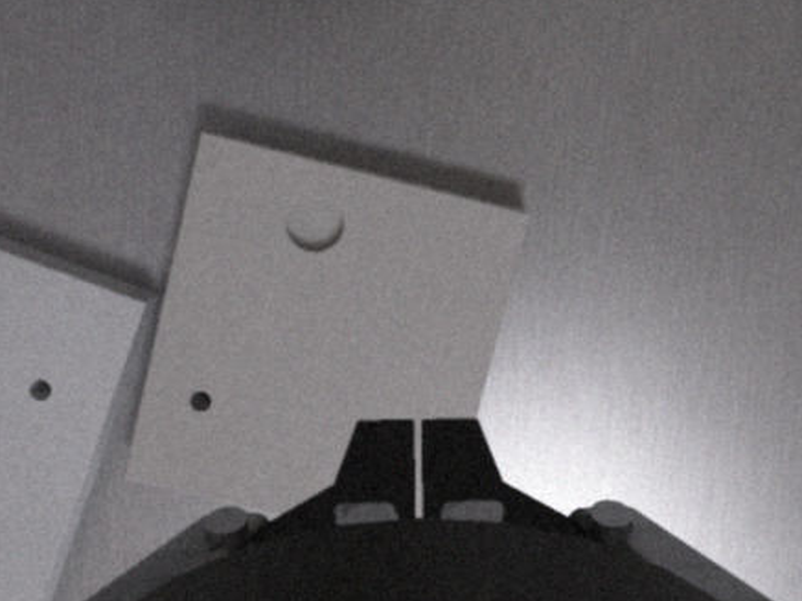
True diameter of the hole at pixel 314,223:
1.5 centimeters
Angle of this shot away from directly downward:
11 degrees
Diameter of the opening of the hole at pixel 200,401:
0.6 centimeters
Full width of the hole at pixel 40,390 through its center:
0.6 centimeters
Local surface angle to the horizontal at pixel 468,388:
0 degrees
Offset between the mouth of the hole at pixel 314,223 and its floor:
0.3 centimeters
